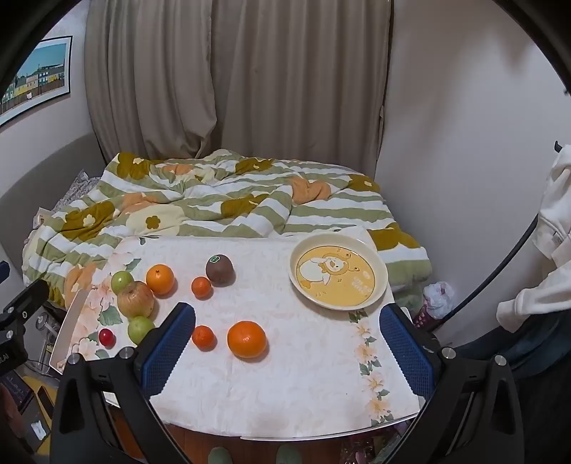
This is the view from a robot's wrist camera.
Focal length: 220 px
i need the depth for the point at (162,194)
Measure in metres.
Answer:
Somewhere near 0.941 m.
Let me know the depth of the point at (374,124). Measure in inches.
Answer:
47.6 in from the camera.
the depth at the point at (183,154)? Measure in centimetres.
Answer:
I'd estimate 131.9 cm.
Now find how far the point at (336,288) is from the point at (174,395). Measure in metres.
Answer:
My estimate is 0.340 m.
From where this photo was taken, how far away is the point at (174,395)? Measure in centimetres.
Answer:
It's roughly 23.5 cm from the lens.
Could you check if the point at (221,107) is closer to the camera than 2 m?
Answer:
yes
